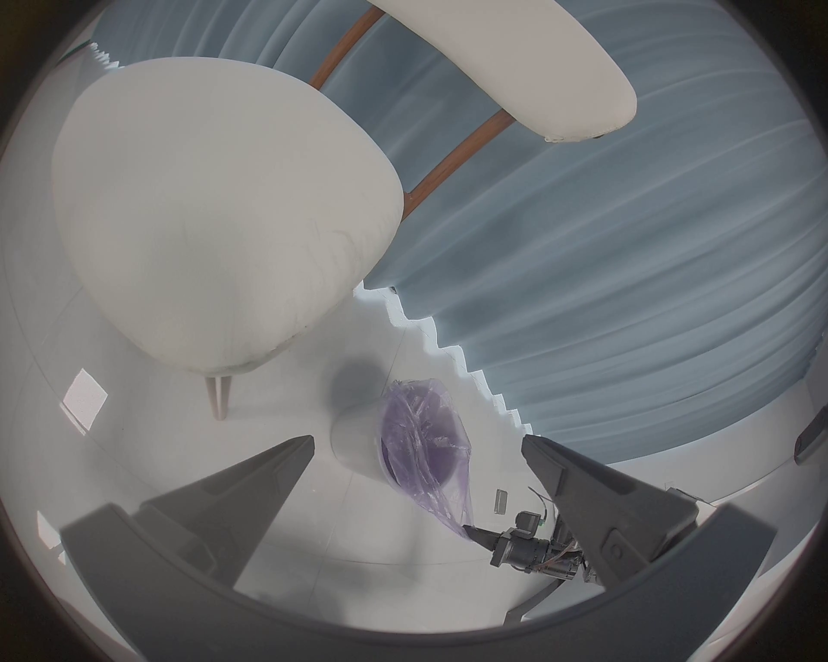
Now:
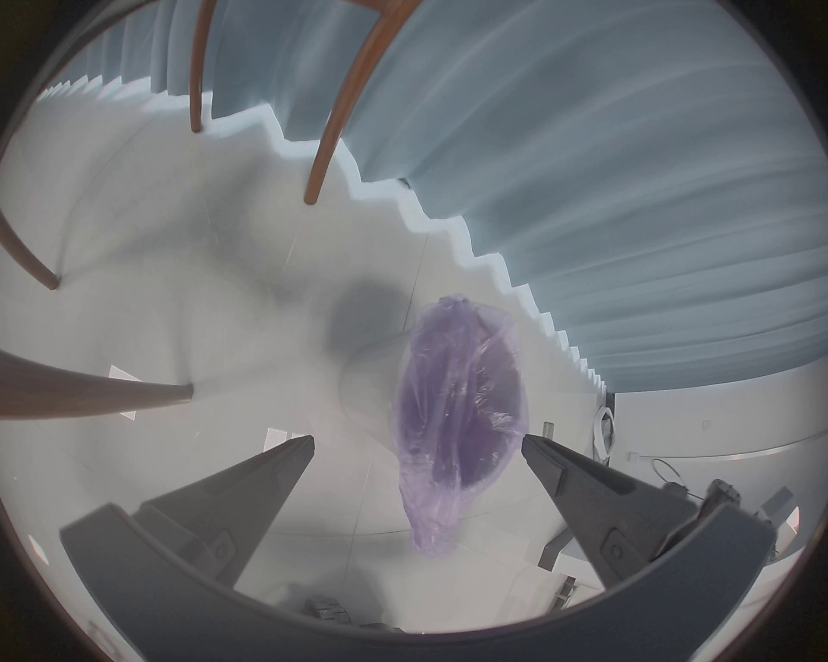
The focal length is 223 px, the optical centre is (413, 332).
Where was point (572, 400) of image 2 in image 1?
[527, 471]
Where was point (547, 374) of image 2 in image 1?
[499, 446]
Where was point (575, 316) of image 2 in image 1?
[524, 397]
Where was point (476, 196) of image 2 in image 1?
[441, 306]
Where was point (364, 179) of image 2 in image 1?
[366, 287]
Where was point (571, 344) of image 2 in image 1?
[523, 421]
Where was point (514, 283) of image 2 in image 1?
[469, 369]
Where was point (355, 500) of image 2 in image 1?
[329, 526]
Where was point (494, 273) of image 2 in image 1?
[454, 361]
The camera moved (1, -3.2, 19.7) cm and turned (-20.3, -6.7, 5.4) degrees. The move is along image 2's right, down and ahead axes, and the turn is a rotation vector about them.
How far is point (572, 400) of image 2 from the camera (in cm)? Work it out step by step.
Same point in image 1: (527, 471)
Lens distortion: too large to triangulate
Estimated depth ≈ 100.8 cm
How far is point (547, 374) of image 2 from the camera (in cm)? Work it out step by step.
Same point in image 1: (499, 446)
Lens distortion: too large to triangulate
Estimated depth ≈ 86.5 cm
